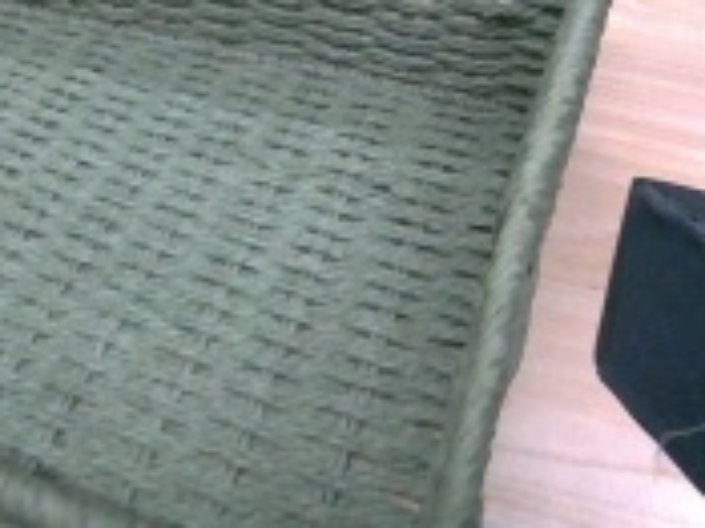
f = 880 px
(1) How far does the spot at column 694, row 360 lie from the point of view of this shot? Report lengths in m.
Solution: 0.093 meters.
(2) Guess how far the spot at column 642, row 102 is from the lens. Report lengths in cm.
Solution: 37.4 centimeters.
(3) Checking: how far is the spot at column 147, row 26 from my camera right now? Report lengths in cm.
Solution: 37.7 centimeters.
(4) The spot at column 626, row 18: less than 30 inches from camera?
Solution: Yes.
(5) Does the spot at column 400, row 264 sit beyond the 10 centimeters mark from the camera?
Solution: Yes.
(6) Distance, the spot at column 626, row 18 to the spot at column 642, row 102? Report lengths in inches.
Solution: 2.3 inches.
